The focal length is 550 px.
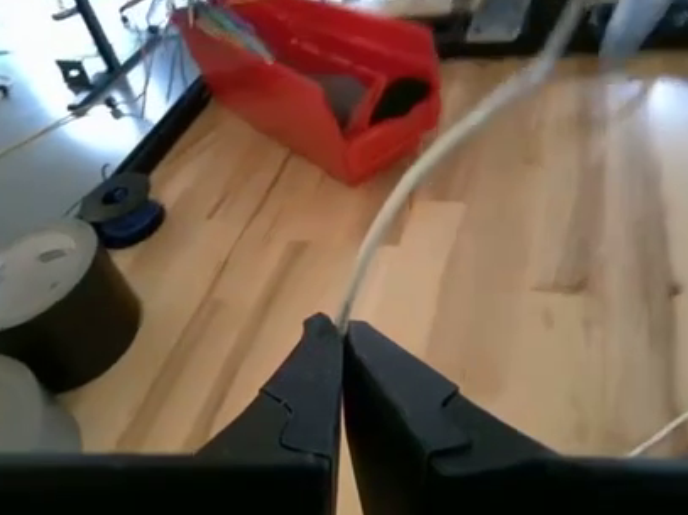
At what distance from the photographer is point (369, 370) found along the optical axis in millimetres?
81

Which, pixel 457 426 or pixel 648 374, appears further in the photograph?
pixel 648 374

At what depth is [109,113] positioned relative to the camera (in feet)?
8.106

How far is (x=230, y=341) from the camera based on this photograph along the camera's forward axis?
0.375 metres

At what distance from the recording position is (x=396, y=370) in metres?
0.081

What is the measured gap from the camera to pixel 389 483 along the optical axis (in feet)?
0.237

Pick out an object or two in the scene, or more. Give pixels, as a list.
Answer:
- cord (448, 140)

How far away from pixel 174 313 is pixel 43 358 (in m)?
0.097

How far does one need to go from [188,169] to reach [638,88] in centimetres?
41.9

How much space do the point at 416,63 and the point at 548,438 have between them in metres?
0.301

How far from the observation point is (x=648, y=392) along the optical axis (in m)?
0.308

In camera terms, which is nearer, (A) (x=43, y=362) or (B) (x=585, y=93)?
(A) (x=43, y=362)

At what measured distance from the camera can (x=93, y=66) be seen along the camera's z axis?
282.9cm

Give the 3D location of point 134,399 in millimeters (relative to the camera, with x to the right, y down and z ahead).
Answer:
(-141, 95, 352)

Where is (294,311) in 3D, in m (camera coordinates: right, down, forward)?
(-0.036, 0.038, 0.384)

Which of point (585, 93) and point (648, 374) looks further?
point (585, 93)

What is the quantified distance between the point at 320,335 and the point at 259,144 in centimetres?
47.5

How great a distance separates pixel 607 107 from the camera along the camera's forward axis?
49.7 cm
